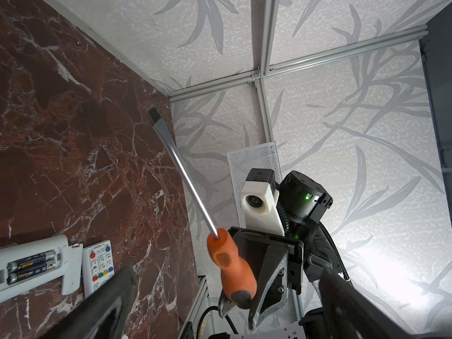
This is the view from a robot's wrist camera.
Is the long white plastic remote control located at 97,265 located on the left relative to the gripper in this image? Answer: Yes
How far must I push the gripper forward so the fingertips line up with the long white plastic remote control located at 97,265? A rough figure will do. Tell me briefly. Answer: 0.15 m ahead.
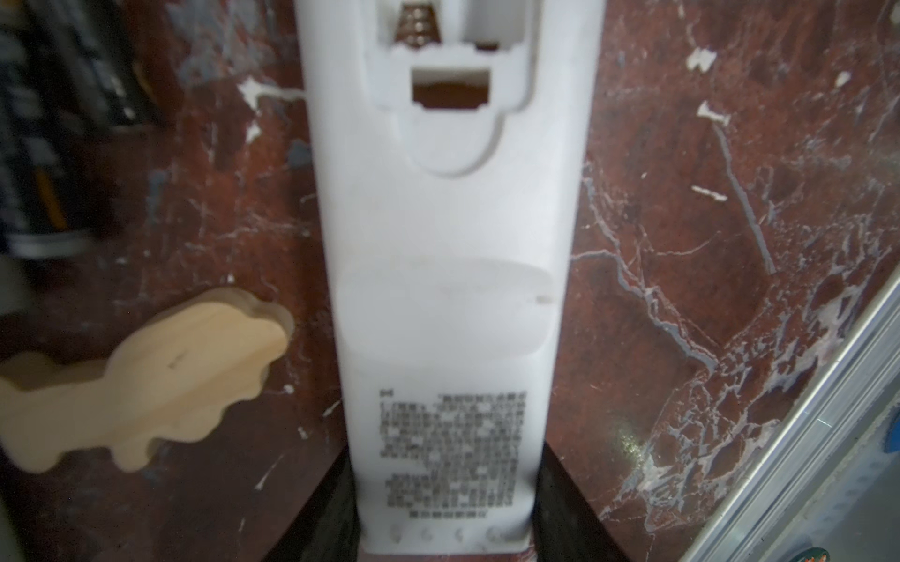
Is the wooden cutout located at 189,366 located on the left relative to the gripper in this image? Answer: Yes
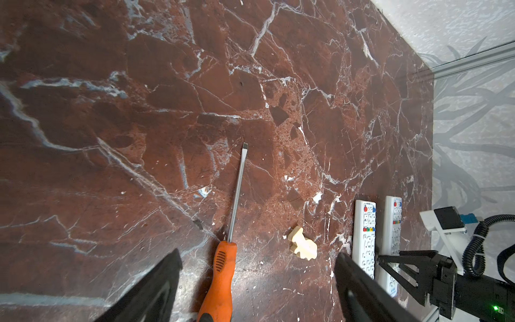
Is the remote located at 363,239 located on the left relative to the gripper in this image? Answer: No
